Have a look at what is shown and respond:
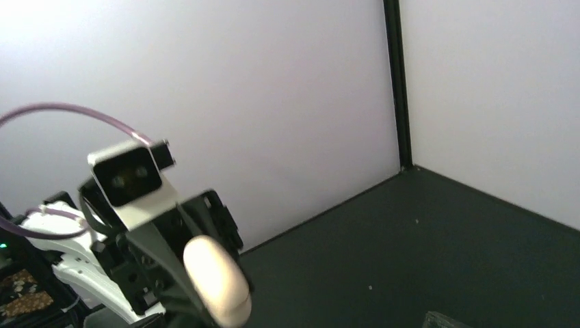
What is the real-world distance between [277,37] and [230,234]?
56.8cm

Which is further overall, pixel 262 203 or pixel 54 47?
pixel 262 203

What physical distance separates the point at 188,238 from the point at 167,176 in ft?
1.689

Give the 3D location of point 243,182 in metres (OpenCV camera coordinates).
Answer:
(-0.113, 0.047, 0.785)

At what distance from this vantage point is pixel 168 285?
0.710 ft

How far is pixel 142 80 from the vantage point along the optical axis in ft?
2.034

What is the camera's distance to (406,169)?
0.980 metres

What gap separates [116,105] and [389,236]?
2.208 feet

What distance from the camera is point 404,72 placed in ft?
2.774

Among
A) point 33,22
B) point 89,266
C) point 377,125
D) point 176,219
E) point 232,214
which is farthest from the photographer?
point 377,125

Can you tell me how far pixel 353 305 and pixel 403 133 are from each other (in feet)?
1.882

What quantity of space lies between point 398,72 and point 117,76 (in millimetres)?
719

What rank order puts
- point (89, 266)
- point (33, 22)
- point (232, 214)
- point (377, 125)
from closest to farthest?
point (89, 266) < point (33, 22) < point (232, 214) < point (377, 125)

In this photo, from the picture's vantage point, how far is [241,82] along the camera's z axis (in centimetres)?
70.4

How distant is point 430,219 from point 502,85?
0.332 metres

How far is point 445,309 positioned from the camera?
514 mm

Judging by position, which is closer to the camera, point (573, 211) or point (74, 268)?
point (74, 268)

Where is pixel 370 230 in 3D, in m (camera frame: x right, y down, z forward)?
(0.208, 0.163, 0.734)

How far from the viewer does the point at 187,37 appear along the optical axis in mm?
629

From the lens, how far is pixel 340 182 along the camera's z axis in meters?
0.916

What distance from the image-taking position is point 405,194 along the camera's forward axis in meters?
0.829

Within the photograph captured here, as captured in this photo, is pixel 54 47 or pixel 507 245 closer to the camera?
pixel 54 47

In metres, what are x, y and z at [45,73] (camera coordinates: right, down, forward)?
(-0.455, -0.173, 0.553)
